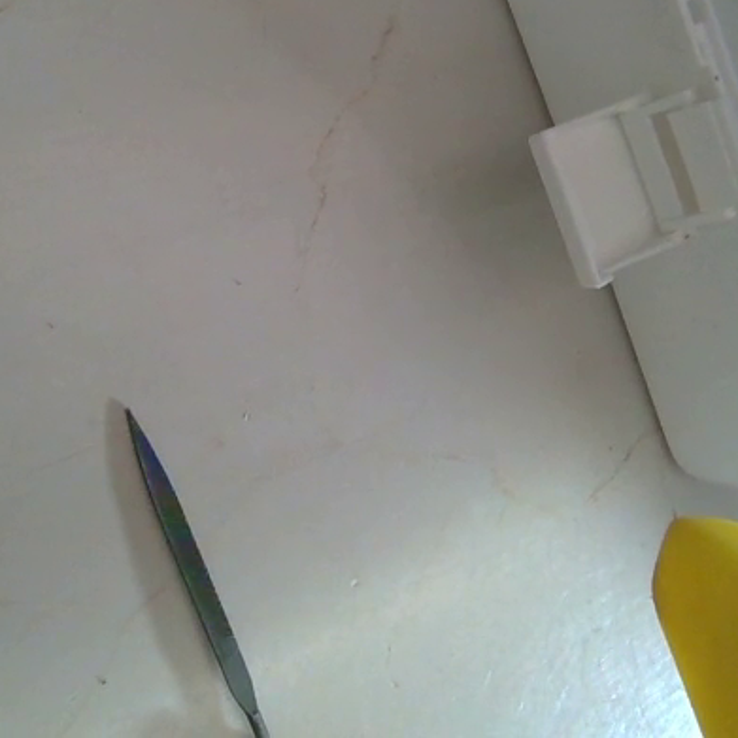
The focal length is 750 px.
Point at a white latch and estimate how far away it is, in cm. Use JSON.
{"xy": [635, 172], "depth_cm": 22.6}
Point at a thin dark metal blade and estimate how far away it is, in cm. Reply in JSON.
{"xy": [178, 535], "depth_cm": 20.9}
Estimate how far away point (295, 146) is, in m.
0.232
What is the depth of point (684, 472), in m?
0.285
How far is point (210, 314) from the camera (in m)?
0.218
